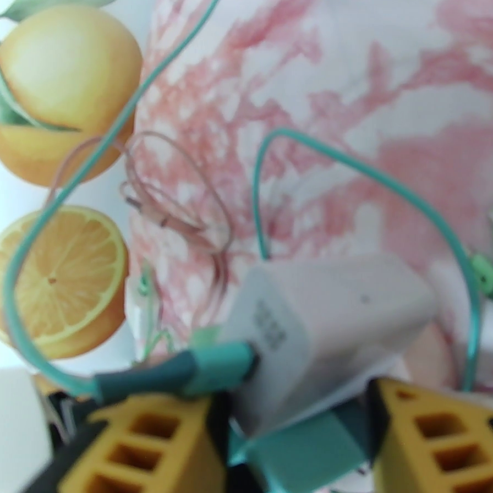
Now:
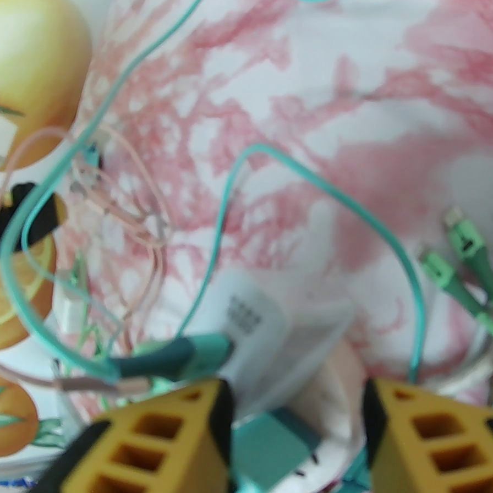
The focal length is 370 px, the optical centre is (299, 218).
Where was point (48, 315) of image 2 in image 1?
[123, 322]
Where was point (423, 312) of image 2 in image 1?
[476, 326]
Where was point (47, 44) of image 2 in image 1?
[94, 60]
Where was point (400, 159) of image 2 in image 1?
[445, 154]
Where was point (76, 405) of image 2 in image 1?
hidden
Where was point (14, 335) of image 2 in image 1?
[90, 341]
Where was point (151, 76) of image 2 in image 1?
[196, 82]
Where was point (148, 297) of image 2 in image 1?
[212, 303]
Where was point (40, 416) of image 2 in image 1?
hidden
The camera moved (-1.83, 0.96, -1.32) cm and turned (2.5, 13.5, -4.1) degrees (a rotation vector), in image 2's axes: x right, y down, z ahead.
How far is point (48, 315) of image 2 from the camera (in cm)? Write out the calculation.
Match in image 1: (123, 322)
Lens distortion: too large to triangulate
Depth: about 49.6 cm
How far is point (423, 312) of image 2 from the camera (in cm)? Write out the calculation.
Match in image 1: (476, 326)
Lens distortion: too large to triangulate
Depth: about 13.8 cm
